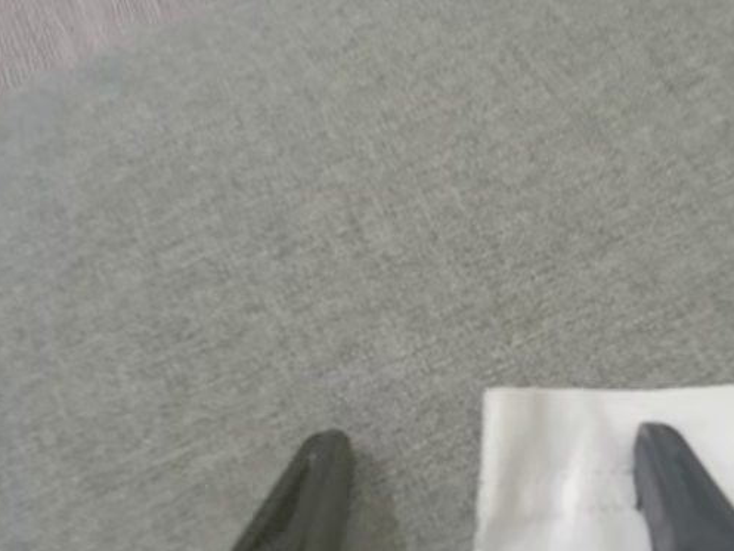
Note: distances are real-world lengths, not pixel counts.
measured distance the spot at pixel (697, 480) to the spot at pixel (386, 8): 11 cm.
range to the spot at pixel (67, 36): 63 cm.
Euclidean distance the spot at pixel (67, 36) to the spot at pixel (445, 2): 55 cm.
